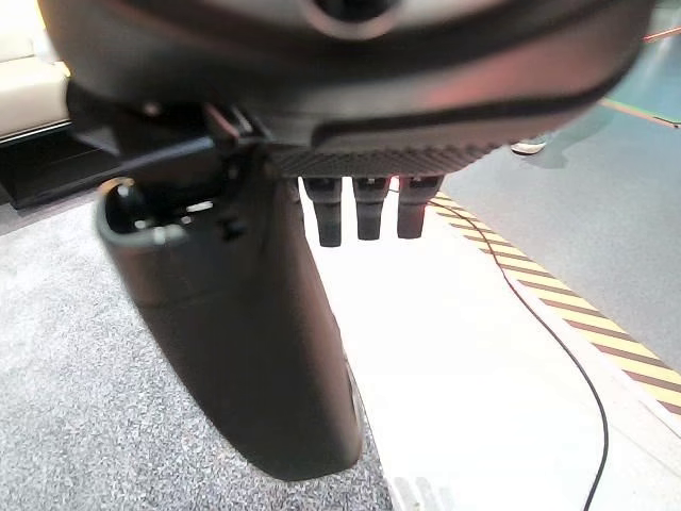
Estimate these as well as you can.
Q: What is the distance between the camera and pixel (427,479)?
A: The z-distance from the camera to pixel (427,479) is 362 mm.
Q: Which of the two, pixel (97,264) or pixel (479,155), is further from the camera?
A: From the camera's viewpoint, the farther of pixel (97,264) and pixel (479,155) is pixel (97,264).
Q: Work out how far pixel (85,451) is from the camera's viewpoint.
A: The camera is separated from pixel (85,451) by 450 mm.
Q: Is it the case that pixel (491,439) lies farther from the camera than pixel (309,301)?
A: yep
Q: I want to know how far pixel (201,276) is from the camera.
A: The distance from the camera to pixel (201,276) is 52 mm.
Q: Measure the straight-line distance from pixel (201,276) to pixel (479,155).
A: From pixel (201,276) to pixel (479,155) it is 59 mm.
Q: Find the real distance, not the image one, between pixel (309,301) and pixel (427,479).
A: The actual distance between pixel (309,301) and pixel (427,479) is close to 390 mm.
